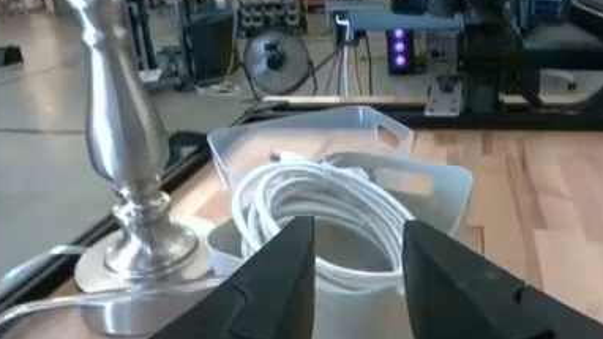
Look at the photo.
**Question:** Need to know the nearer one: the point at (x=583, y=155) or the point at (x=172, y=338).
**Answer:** Pretty sure it's the point at (x=172, y=338).

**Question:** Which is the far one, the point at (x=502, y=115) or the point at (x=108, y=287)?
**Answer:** Probably the point at (x=502, y=115).

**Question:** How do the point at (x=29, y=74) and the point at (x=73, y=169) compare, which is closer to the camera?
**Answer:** The point at (x=73, y=169) is in front.

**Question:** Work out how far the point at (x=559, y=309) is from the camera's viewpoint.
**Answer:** Somewhere near 0.067 metres.

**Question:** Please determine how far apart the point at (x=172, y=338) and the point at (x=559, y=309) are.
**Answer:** Straight line: 0.050 metres.

